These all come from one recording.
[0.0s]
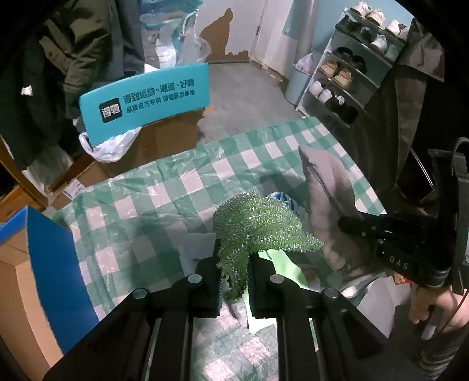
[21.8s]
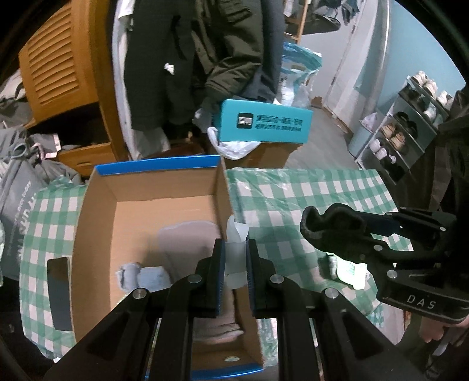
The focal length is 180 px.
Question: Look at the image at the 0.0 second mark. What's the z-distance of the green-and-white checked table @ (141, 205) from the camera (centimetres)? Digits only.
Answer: 24.8

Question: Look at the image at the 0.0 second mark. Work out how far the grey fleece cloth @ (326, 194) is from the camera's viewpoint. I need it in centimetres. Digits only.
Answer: 19.5

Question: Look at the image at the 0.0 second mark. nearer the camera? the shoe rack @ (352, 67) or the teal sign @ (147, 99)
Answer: teal sign

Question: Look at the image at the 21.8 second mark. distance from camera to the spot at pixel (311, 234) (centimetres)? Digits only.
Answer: 13.2

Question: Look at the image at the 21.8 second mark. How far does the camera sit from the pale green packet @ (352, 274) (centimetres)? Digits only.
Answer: 28.3

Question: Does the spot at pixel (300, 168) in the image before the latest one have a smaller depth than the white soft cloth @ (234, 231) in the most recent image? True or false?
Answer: False.

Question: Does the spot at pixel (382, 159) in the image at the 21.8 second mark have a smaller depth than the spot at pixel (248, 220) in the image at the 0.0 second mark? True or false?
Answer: False.

